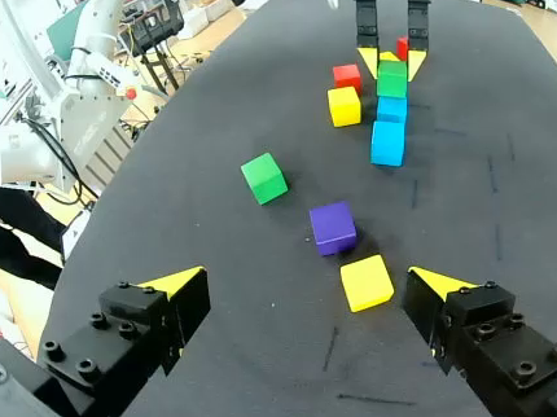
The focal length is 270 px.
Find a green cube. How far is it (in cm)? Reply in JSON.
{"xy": [263, 175], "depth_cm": 23.6}
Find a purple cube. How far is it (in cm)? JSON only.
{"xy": [336, 233], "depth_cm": 19.7}
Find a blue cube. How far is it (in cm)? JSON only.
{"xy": [387, 134], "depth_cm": 24.6}
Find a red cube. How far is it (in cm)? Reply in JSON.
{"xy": [347, 75], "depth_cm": 30.9}
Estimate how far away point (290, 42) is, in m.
0.445
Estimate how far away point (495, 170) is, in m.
0.240
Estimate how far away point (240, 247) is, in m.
0.231
